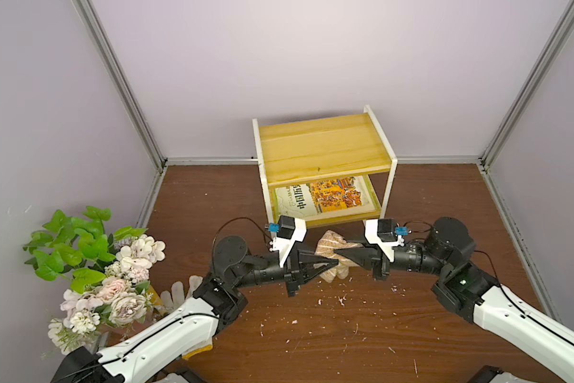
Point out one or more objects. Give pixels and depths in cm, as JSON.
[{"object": "artificial flower bouquet", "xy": [109, 263], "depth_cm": 66.1}]
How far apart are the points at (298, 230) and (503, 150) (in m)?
0.945
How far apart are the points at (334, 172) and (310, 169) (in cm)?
5.2
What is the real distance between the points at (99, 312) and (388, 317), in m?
0.649
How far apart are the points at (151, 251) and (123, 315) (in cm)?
13.1
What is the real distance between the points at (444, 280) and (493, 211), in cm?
69.5
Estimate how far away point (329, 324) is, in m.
0.873
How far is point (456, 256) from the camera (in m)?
0.545
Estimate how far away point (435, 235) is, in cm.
55.3
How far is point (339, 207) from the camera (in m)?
0.888
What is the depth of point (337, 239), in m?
0.629
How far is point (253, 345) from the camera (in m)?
0.850
